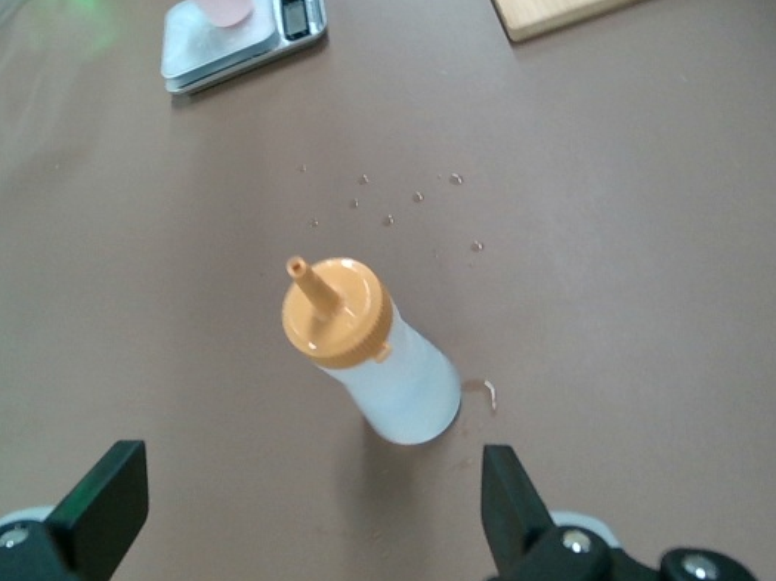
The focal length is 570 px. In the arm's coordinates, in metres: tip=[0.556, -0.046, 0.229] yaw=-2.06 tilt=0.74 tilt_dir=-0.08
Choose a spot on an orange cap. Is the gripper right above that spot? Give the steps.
Orange cap: pixel (339, 305)
Where the gripper would land: (469, 529)
Gap right in the image ≈ -0.023 m
Gap up in the image ≈ 0.086 m
Image right, in the arm's axes = (cos(yaw), sin(yaw)) = (cos(-2.06), sin(-2.06)) = (-0.470, -0.883)
Image up, in the arm's axes = (-sin(yaw), cos(yaw)) = (0.883, -0.470)
Move = gap right × image right + gap up × image up = -0.023 × (-0.470, -0.883) + 0.086 × (0.883, -0.470) = (0.087, -0.020) m
Goal = tip + move = (0.556, -0.046) + (0.087, -0.020) = (0.643, -0.066) m
Distance to move = √(0.087² + (-0.020)²) = 0.089 m
Lined up (within 0.02 m)? 0.089 ≥ 0.02, so no
